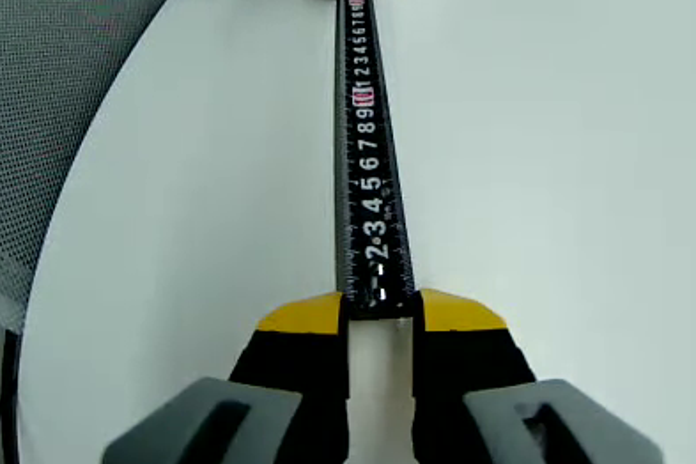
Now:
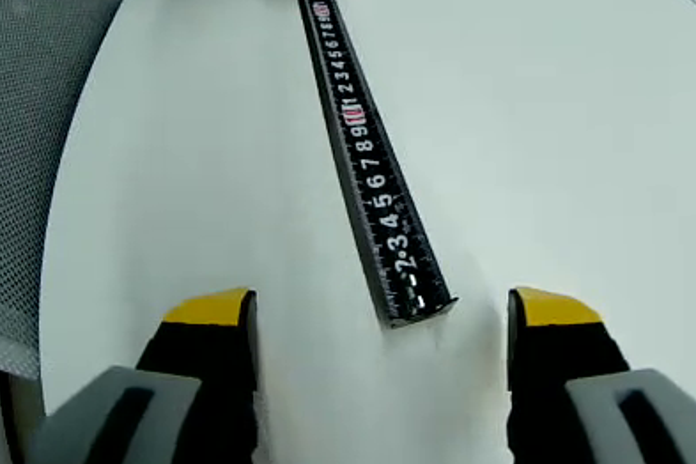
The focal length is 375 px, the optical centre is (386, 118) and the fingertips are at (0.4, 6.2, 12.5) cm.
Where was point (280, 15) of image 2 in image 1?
[319, 17]
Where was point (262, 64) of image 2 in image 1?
[293, 66]
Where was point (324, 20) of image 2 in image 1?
[356, 10]
